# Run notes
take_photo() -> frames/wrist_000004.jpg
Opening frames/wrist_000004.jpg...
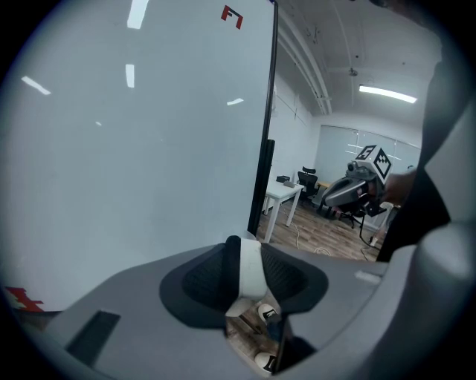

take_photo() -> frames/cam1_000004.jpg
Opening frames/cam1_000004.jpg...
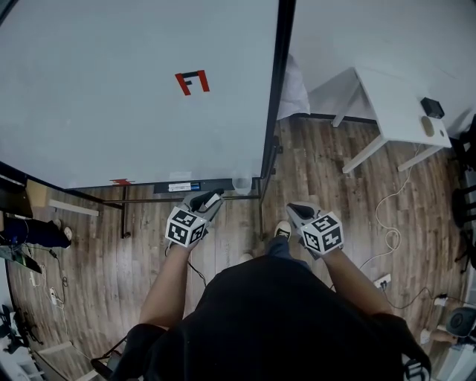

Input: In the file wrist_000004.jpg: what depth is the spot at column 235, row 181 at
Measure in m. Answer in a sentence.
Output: The camera is 0.226 m from the spot at column 235, row 181.
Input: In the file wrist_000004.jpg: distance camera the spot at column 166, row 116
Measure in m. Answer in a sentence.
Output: I'd say 0.108 m.
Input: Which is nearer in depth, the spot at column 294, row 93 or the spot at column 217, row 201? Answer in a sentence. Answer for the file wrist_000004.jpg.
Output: The spot at column 217, row 201 is closer.
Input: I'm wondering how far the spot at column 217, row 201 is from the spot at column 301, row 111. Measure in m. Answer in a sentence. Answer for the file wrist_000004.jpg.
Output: My estimate is 2.948 m.
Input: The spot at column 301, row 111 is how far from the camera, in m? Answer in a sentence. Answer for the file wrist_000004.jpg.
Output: I'd estimate 2.059 m.
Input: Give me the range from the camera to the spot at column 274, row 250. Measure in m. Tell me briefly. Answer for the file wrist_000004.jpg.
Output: Close to 0.085 m.
